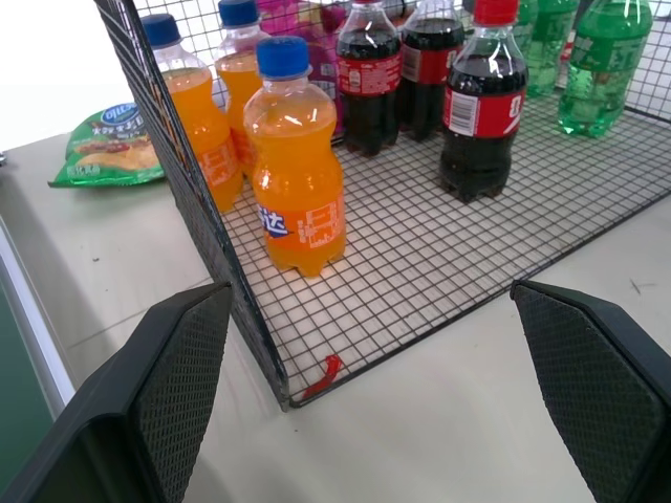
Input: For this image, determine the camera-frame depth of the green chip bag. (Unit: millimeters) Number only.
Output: 428
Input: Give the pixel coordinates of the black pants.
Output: Black pants not found.
